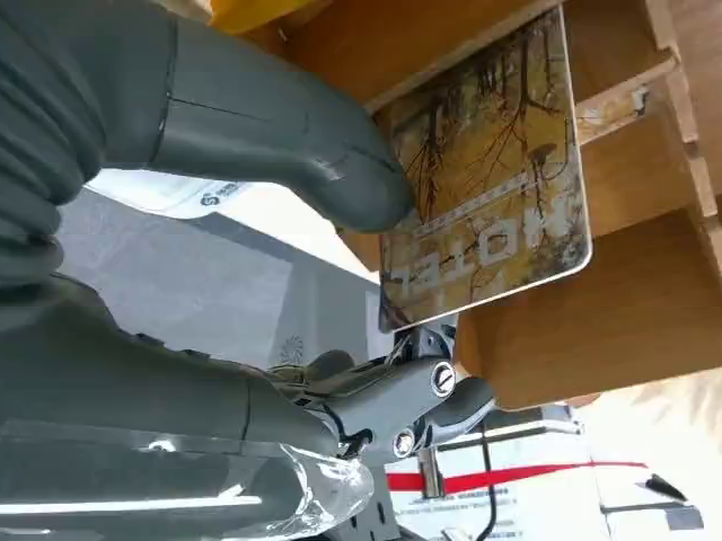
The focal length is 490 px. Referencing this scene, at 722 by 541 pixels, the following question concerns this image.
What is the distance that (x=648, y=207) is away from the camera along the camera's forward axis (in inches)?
8.24

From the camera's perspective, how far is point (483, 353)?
0.252m

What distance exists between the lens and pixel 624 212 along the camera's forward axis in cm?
21.4

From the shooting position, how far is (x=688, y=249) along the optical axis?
0.640 feet

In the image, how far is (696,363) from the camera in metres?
0.175

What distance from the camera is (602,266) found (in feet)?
0.724

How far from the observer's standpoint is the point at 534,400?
22.2cm

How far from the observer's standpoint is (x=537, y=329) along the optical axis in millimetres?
233

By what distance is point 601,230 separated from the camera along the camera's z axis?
8.88 inches
